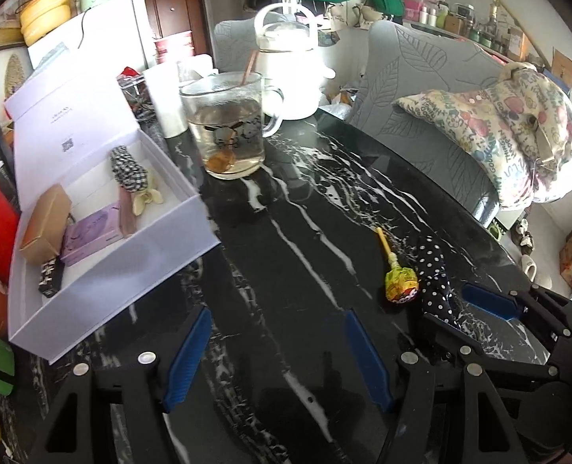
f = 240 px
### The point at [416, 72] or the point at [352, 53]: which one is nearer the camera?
The point at [416, 72].

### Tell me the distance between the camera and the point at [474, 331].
146 mm.

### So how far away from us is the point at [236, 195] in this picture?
251 mm.

